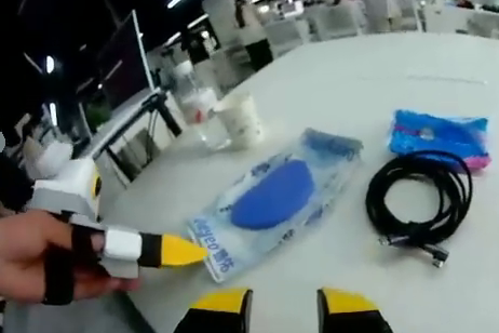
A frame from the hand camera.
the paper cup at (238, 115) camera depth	34.1 cm
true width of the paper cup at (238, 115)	5.4 cm
